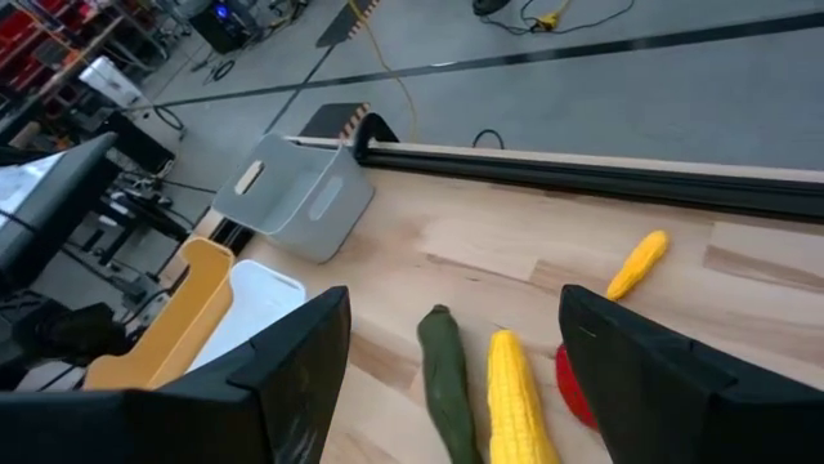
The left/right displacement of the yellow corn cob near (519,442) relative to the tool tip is 5.3 centimetres right.
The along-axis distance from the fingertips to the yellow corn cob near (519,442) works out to 10.3 centimetres.
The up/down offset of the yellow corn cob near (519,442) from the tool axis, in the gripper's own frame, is 15.7 centimetres down.
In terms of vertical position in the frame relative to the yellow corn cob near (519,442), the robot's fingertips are further up.
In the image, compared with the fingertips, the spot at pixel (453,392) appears lower.
